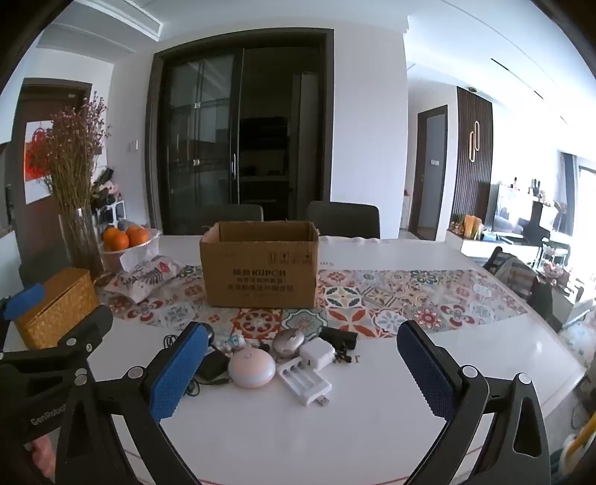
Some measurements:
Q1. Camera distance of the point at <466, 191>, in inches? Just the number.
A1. 91.3

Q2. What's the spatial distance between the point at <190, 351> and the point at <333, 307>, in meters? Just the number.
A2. 0.425

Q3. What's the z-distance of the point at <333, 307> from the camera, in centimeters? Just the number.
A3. 48.9

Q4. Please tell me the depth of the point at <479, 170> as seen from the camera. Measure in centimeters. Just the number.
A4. 217.2

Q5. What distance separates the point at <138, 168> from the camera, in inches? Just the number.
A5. 60.4

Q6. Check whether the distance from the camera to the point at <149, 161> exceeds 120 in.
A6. nope

